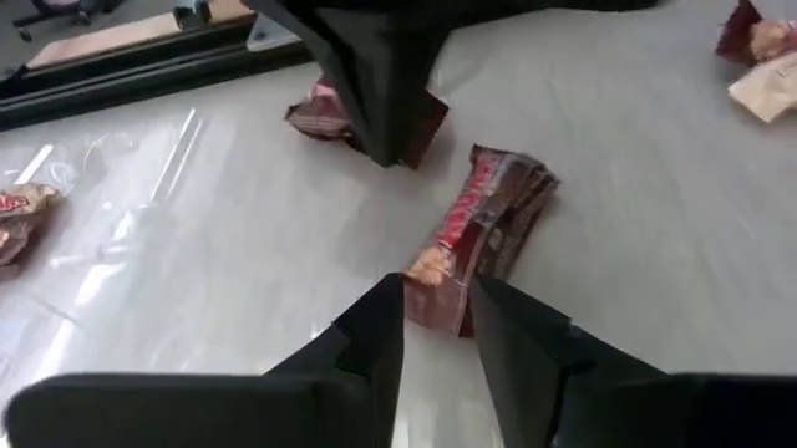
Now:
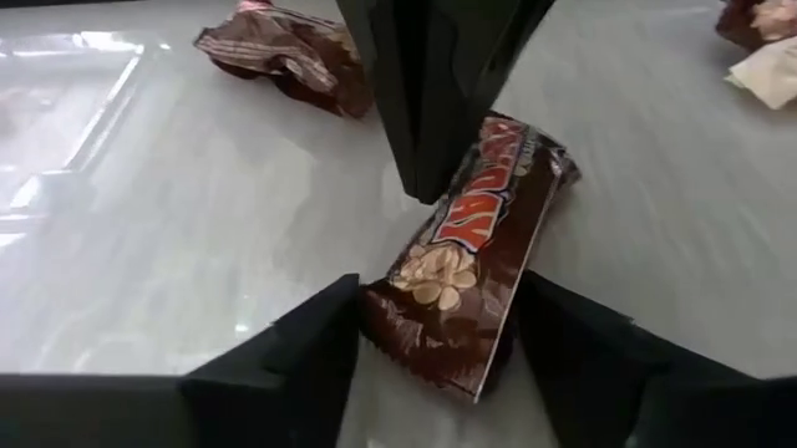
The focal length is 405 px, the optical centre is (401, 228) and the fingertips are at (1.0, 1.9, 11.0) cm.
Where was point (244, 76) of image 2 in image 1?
[323, 139]
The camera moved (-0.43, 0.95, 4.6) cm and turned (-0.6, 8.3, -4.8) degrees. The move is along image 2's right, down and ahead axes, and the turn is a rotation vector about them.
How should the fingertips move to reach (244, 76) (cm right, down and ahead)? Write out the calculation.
Same point in image 1: (323, 139)
Lens distortion: small
With the camera's turn undone = (323, 139) rotated by (0.6, -8.3, 4.8) degrees = (268, 122)
Shift in y = 122 - 76 = 46 px
Pixels from centre = 122 - 228 = -106 px
Depth = (focal length × move down - pixels from centre × move ahead) / shift = (405 × 0.95 - (-106) × 4.6) / 46 = (384.75 - (-487.6)) / 46 = 872.35 / 46 = 19.0 cm
Right of the camera = (x - centre x) × depth / focal length = (244 - 401) × 19.0 / 405 = -7.4 cm
Down from the camera = (y - centre y) × depth / focal length = (76 - 228) × 19.0 / 405 = -7.1 cm
Offset = (right, down, depth) - fingertips = (-7.4, -7.1, 19.0) - (1.0, 1.9, 11.0) = (-8.4, -9.0, 8.0) cm
If I closed now, would that point be between the fingertips? no
